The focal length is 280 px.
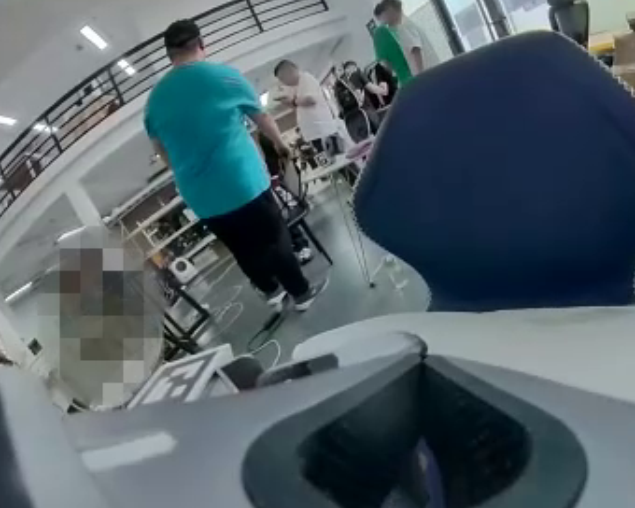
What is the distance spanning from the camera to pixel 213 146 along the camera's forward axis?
1.305m

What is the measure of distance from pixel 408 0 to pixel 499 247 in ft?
14.242

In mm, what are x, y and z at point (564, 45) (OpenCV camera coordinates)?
(262, -243, 185)

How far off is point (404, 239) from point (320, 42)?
5045 mm

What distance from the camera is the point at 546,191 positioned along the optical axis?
0.833 ft

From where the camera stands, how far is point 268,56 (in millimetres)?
4061

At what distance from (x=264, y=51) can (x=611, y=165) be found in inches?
199.54

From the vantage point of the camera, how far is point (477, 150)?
0.989 ft

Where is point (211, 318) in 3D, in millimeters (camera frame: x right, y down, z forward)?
(-938, 562, 2611)

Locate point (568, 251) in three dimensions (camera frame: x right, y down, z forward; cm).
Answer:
(31.2, 0.5, 26.4)

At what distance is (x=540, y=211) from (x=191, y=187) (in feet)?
4.842

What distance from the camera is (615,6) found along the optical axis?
33.40 inches

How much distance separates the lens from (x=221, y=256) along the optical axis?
4639 mm

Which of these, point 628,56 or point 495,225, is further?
point 628,56

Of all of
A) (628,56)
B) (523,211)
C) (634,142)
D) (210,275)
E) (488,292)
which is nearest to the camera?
(634,142)

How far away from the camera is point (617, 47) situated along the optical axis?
821 millimetres

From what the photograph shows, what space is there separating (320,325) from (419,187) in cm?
123.8

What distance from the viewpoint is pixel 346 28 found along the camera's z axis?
4.043 meters

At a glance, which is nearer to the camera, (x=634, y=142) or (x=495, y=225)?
(x=634, y=142)

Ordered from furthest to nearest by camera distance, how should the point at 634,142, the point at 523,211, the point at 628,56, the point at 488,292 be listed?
the point at 628,56, the point at 488,292, the point at 523,211, the point at 634,142

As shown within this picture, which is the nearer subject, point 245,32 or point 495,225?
point 495,225

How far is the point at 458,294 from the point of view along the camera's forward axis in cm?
43.6

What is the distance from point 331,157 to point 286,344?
98.9cm
